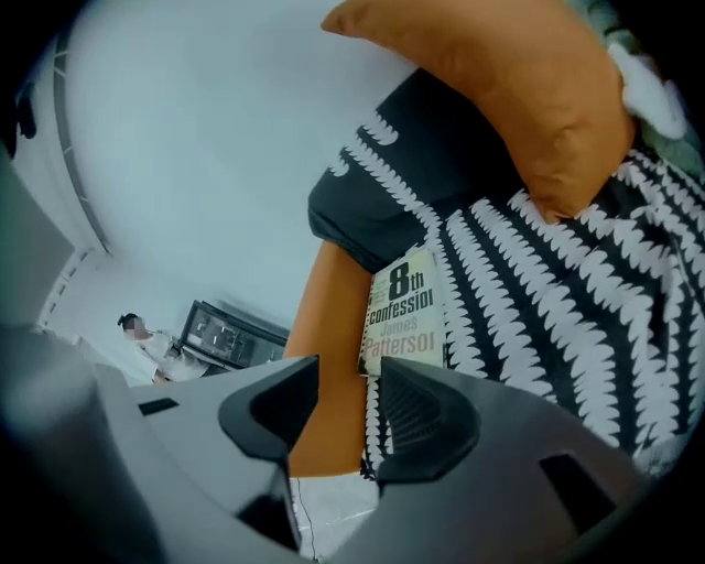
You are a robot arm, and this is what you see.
Relative to pixel x=484, y=338, how far back does pixel x=377, y=393 sit in mm?
Answer: 96
Relative to pixel x=457, y=285, how far back does pixel x=272, y=353 sit in mm?
Answer: 1025
Relative to pixel x=432, y=326, how far back does pixel x=203, y=333 sit in mm?
Answer: 781
Let me check the distance from pixel x=203, y=333 to pixel x=432, y=326. Use mm.
Answer: 1525
